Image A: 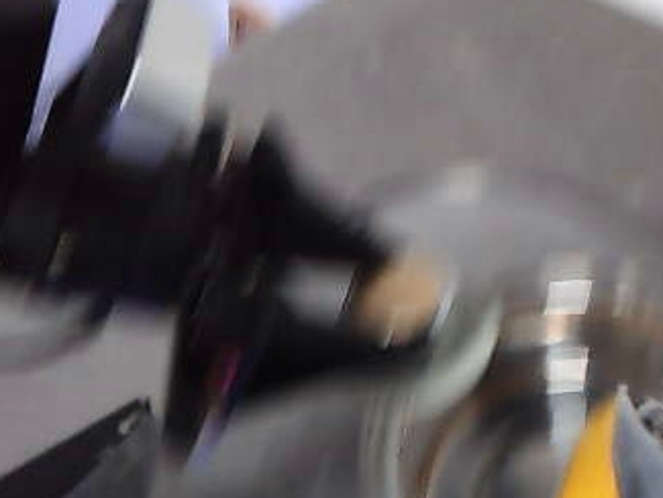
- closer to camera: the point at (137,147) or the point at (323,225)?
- The point at (137,147).
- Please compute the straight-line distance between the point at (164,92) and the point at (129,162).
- About 2.9 centimeters.
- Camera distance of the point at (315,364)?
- About 38.0 centimeters.
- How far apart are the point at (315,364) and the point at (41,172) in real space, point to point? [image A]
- About 13.0 centimeters.
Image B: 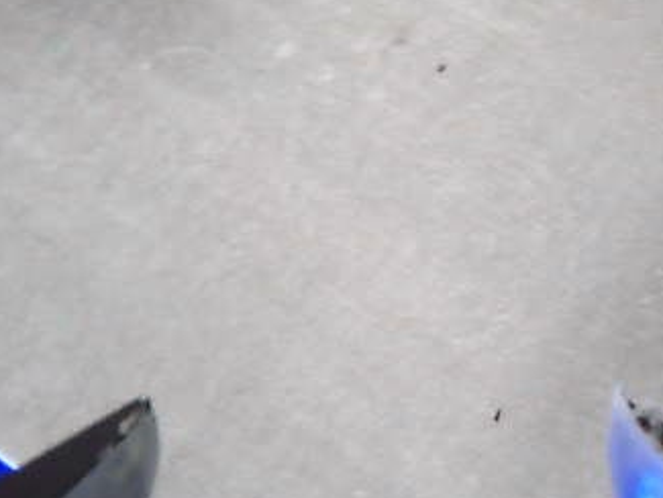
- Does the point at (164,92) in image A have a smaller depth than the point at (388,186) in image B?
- Yes.
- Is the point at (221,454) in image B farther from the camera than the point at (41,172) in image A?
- Yes.
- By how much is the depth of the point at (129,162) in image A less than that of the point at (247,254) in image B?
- 8.5 centimeters.
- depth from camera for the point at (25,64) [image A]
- About 30.2 centimeters.
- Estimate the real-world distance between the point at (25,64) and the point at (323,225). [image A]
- About 14.0 centimeters.
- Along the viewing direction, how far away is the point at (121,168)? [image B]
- About 42.8 centimeters.
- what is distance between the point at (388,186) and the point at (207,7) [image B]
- About 12.3 centimeters.
